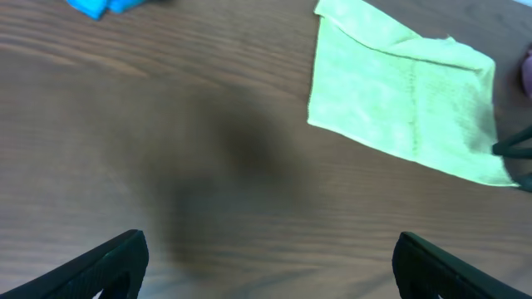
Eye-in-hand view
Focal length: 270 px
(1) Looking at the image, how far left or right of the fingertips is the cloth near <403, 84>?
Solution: Right by 7.6 inches.
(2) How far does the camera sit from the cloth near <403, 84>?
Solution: 14.9 inches.
